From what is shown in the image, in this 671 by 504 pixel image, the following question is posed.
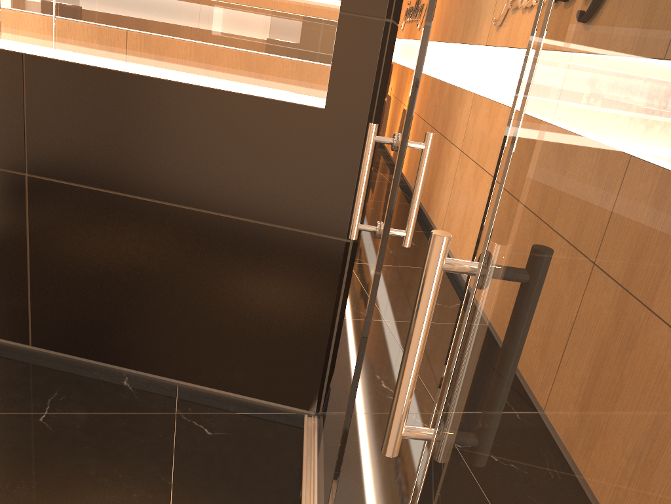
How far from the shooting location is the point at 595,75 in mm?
439

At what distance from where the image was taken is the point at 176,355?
2.78 metres

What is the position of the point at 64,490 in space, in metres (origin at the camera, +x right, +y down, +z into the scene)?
(-1.01, 0.89, 2.16)

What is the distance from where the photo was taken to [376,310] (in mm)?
4047

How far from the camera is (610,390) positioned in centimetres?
36

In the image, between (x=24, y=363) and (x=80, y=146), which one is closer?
(x=80, y=146)

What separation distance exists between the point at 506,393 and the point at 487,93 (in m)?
4.64

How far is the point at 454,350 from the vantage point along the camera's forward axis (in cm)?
78

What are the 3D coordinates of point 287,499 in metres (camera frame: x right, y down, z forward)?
(-0.19, 0.98, 2.30)

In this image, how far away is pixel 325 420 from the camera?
2.24 m

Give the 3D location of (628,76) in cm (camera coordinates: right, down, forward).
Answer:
(20, -12, 39)

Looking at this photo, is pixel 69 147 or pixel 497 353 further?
pixel 69 147

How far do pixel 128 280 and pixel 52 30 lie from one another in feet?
3.60

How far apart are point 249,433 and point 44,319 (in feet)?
3.80

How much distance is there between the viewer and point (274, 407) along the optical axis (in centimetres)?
284

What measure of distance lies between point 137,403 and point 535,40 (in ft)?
8.29

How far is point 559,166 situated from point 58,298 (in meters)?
2.76

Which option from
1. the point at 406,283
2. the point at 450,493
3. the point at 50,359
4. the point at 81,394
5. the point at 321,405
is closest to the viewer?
the point at 450,493

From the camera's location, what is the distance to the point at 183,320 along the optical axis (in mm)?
2710

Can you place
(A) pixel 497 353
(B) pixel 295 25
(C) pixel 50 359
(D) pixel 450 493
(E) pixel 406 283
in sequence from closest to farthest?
(A) pixel 497 353, (D) pixel 450 493, (B) pixel 295 25, (C) pixel 50 359, (E) pixel 406 283

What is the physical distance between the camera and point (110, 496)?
2.17 metres

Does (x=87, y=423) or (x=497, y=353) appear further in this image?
(x=87, y=423)

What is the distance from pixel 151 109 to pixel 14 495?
1.55 meters
